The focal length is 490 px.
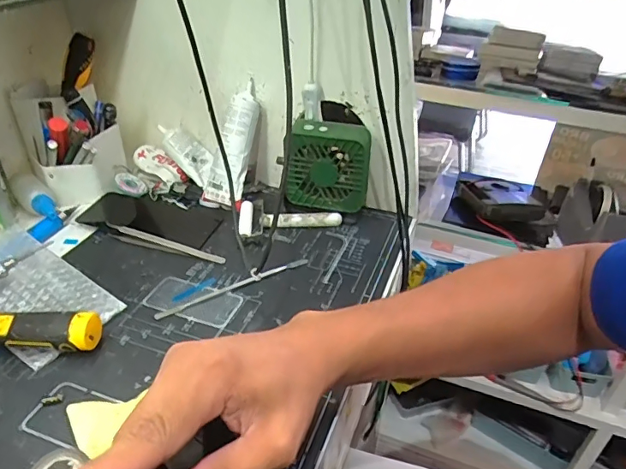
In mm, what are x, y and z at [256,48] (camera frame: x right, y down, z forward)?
(-62, -205, 546)

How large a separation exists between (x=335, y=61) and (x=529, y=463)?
3.470 ft

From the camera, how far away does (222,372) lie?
244mm

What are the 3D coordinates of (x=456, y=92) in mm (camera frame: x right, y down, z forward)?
(218, -214, 743)

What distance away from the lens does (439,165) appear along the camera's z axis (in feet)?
3.393

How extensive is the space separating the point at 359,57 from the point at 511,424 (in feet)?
3.284

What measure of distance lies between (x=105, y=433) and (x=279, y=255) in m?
0.254

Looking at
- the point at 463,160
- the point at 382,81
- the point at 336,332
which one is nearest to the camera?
the point at 336,332

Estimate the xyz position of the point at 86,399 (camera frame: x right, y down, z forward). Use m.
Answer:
(-0.177, 0.129, 0.378)

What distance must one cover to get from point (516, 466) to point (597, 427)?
0.276 m

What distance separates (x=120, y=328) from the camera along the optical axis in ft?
1.455

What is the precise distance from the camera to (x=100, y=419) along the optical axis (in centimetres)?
36.5

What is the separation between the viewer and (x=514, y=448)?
3.754 feet

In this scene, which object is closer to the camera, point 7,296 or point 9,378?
point 9,378

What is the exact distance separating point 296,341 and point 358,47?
34.3cm

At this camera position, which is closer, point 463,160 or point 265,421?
point 265,421

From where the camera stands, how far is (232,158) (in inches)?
23.29

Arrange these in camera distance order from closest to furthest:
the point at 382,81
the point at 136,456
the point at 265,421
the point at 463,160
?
the point at 136,456 → the point at 265,421 → the point at 382,81 → the point at 463,160

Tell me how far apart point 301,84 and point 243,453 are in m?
0.431

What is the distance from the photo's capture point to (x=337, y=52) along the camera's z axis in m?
0.529

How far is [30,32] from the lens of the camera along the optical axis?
605 mm

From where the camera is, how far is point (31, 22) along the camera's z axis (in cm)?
60.2

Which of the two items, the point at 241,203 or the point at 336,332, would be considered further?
the point at 241,203
